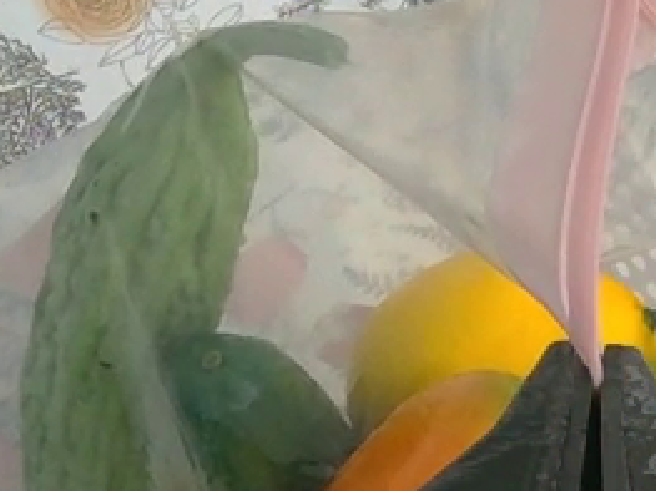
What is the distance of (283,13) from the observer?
48.6 cm

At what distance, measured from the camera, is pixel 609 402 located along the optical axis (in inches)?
4.52

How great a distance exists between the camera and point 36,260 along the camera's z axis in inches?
17.23

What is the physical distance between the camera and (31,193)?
1.456ft

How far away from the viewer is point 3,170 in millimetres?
444

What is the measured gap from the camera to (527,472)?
0.312 ft

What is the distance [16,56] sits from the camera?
1.495 ft

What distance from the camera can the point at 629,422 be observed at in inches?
4.23
